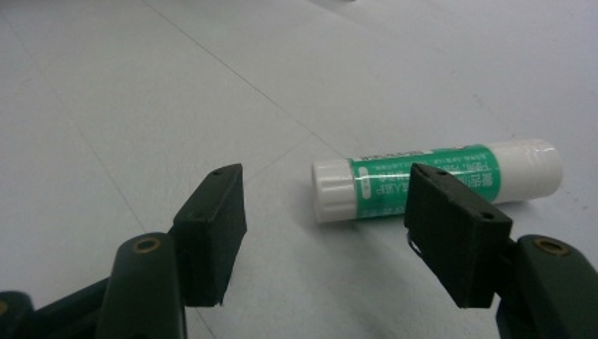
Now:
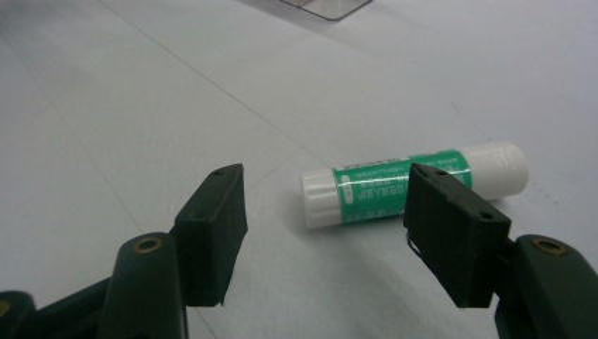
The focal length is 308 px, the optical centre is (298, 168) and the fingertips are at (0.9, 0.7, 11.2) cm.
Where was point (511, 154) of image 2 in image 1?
[544, 153]
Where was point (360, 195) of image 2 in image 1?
[379, 190]
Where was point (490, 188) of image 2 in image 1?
[520, 188]
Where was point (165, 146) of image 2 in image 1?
[164, 124]
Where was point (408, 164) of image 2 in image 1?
[430, 159]
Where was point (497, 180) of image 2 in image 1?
[528, 179]
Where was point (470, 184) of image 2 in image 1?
[499, 183]
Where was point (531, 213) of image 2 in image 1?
[557, 218]
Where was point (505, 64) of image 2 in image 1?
[532, 55]
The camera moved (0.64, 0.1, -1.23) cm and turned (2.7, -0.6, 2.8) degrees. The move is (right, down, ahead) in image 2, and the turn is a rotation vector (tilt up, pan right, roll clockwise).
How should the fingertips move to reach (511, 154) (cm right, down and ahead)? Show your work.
Same point in image 1: (544, 153)
Lens distortion: small
Without the rotation = (544, 153) rotated by (-2.7, 0.6, -2.8) degrees = (548, 155)
Shift in x = 548 - 511 = 37 px
Pixels from centre = 548 - 298 = 250 px
Depth = (focal length × move right - pixels from centre × move ahead) / shift = (308 × 0.64 - 250 × (-1.23)) / 37 = (197.12 - (-307.5)) / 37 = 504.62 / 37 = 13.6 cm
Right of the camera = (x - centre x) × depth / focal length = (511 - 298) × 13.6 / 308 = 9.4 cm
Down from the camera = (y - centre y) × depth / focal length = (154 - 168) × 13.6 / 308 = -0.6 cm
From the fingertips = (right, down, depth) - fingertips = (9.4, -0.6, 13.6) - (0.9, 0.7, 11.2) = (8.5, -1.3, 2.4) cm
Would closing now pinch that exact spot? no
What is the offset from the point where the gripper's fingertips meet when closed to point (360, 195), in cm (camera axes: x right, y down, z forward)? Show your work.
Same point in image 1: (379, 190)
Lens distortion: small
Without the rotation = (379, 190) rotated by (-2.7, 0.6, -2.8) degrees = (384, 201)
Shift in x = 384 - 360 = 24 px
Pixels from centre = 384 - 298 = 86 px
Depth = (focal length × move right - pixels from centre × move ahead) / shift = (308 × 0.64 - 86 × (-1.23)) / 24 = (197.12 - (-105.78)) / 24 = 302.9 / 24 = 12.6 cm
Right of the camera = (x - centre x) × depth / focal length = (360 - 298) × 12.6 / 308 = 2.5 cm
Down from the camera = (y - centre y) × depth / focal length = (195 - 168) × 12.6 / 308 = 1.1 cm
From the fingertips = (right, down, depth) - fingertips = (2.5, 1.1, 12.6) - (0.9, 0.7, 11.2) = (1.6, 0.4, 1.4) cm
Would closing now pinch that exact spot? maybe
